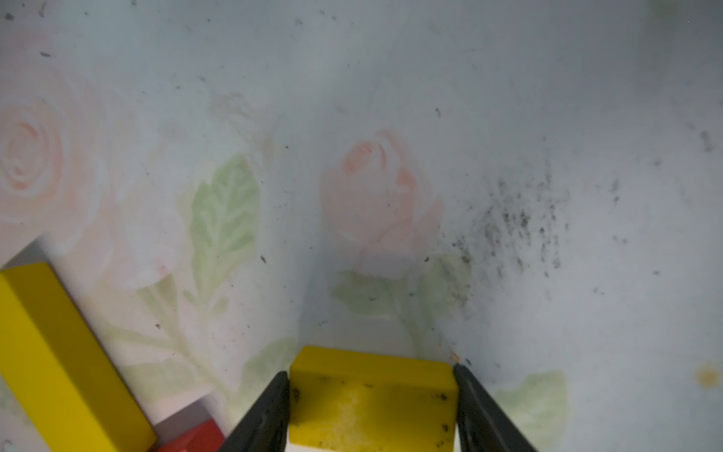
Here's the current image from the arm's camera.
- How far off is the short yellow block at (x=372, y=391) from whoever took this picture? Give it in m. Number only.
= 0.083
